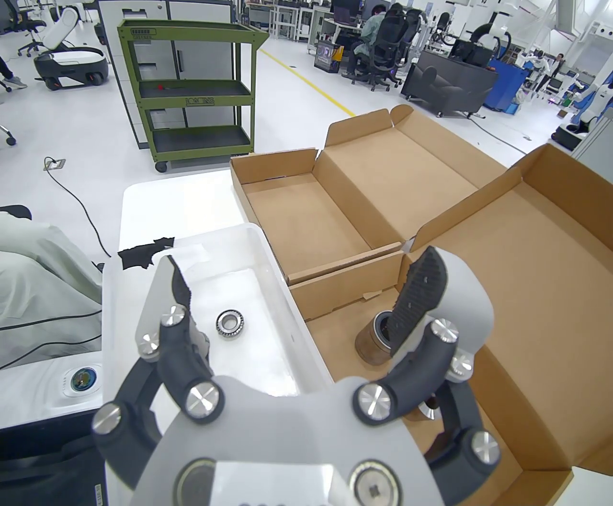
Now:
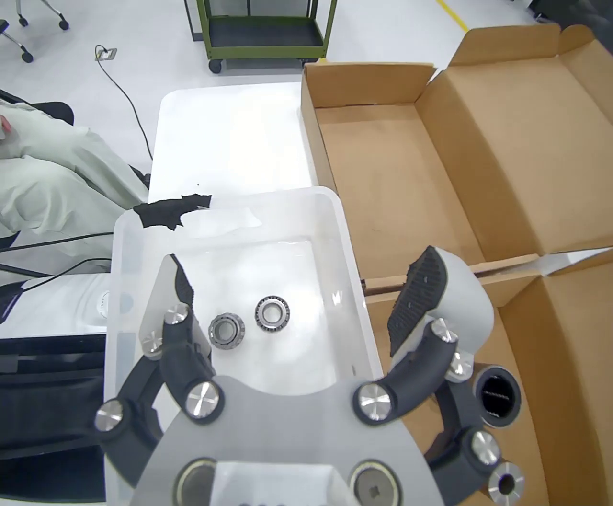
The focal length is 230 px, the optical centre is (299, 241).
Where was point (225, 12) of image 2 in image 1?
[166, 126]
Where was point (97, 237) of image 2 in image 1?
[56, 321]
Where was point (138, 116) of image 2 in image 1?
[89, 215]
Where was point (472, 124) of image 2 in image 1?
[346, 177]
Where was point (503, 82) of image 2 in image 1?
[360, 150]
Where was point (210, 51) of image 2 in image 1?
[156, 156]
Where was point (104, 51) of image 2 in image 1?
[53, 161]
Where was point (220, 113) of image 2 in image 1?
[172, 196]
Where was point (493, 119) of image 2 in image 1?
[357, 172]
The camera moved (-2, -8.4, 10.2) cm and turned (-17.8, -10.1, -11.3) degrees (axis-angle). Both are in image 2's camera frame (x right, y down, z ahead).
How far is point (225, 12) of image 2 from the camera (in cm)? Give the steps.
In image 1: (166, 126)
Lens distortion: too large to triangulate
Depth ≈ 121.4 cm
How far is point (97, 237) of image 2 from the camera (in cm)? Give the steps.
In image 1: (56, 321)
Lens distortion: too large to triangulate
Depth ≈ 52.3 cm
